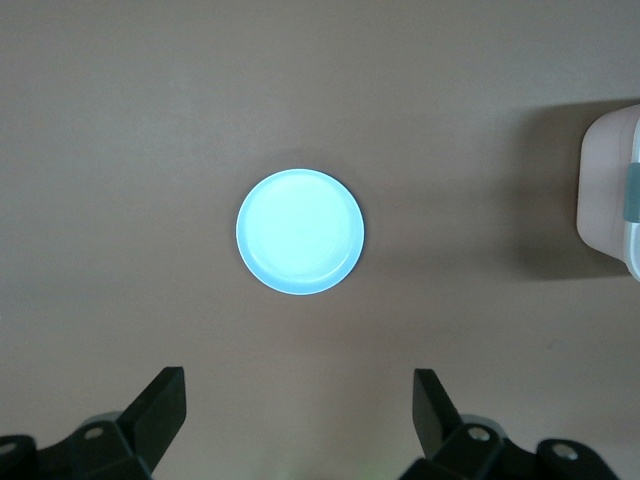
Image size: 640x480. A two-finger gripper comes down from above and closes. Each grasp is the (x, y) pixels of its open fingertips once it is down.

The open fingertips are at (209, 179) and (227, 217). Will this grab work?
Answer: No

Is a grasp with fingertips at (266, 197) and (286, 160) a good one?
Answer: No

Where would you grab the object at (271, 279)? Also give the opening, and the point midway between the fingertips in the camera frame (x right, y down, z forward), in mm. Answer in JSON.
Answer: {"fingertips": [[236, 259], [262, 250]], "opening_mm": 42, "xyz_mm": [-111, 16, 585]}

